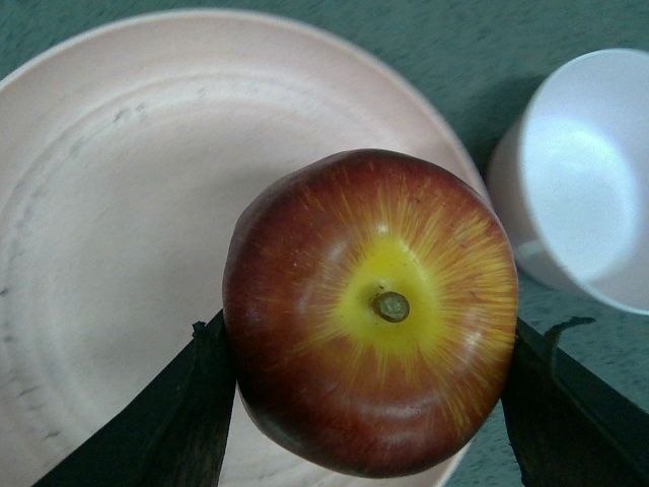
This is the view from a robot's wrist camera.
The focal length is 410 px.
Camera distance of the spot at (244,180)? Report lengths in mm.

183 millimeters.

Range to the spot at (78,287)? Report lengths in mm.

About 163 millimeters from the camera.

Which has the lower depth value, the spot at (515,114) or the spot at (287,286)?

The nearer one is the spot at (287,286).

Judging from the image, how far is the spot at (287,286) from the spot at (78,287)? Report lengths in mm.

I'd say 124 millimeters.

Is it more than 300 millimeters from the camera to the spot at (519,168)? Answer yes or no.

No.

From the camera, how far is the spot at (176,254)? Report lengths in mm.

The camera is 174 millimeters from the spot at (176,254).

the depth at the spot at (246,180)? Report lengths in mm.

Maybe 184 millimeters.

